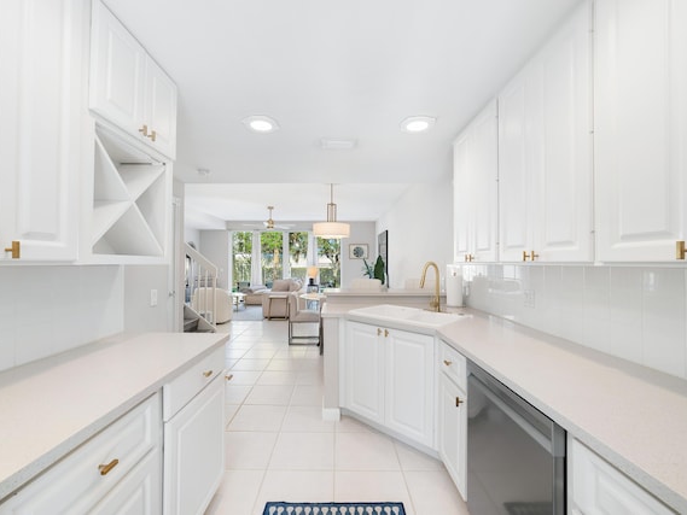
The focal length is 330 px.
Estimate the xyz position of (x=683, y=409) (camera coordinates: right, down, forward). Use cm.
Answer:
(96, 43, 95)

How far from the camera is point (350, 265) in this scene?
1026 cm

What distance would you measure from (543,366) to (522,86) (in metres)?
1.36

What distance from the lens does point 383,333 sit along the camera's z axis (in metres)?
2.40

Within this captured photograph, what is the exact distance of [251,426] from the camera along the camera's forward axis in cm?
260

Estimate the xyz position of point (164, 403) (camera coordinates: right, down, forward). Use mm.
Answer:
(-680, 555, 1256)

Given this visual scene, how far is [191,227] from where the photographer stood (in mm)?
9909

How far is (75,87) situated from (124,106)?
24 centimetres

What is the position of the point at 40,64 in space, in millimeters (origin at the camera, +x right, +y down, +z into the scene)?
(-974, -620, 1058)

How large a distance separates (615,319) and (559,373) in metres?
0.44

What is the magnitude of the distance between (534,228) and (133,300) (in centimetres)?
300

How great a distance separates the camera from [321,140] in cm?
273

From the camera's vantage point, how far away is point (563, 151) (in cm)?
137

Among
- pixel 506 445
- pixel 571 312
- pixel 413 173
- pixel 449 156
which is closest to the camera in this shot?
pixel 506 445

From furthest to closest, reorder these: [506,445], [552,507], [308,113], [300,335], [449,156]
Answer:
1. [300,335]
2. [449,156]
3. [308,113]
4. [506,445]
5. [552,507]

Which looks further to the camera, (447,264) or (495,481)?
(447,264)

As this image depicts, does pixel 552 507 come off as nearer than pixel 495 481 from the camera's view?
Yes

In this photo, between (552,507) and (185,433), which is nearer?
(552,507)

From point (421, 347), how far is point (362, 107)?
1612mm

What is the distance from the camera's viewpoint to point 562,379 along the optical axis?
3.90 feet

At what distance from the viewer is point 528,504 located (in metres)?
1.12

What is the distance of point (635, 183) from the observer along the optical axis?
103 cm

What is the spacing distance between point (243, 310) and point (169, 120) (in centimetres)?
757
